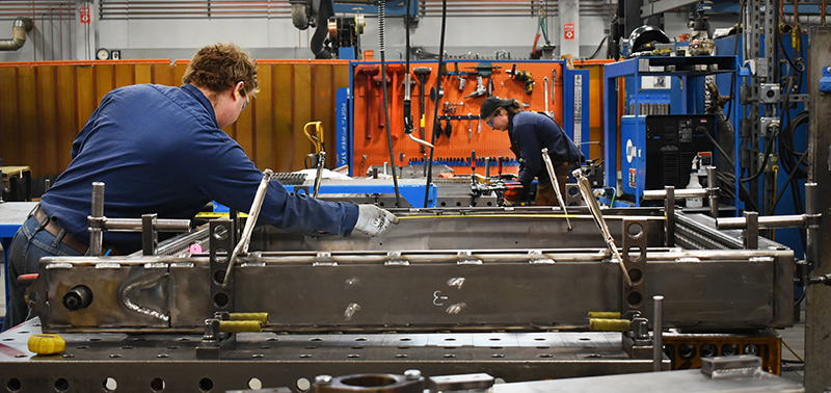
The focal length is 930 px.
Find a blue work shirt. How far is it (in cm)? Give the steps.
Pixel: (171, 168)
Edges: (72, 150), (355, 206)
Size in the image = √((355 - 72)² + (206 - 150)²) = 288 px
True size ≈ 75.9 cm
Distance = focal length × true size / size in the image = 930 × 75.9 / 288 = 245.1 cm
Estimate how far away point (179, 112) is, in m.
2.412
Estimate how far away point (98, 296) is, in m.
2.004
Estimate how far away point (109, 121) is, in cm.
251.7
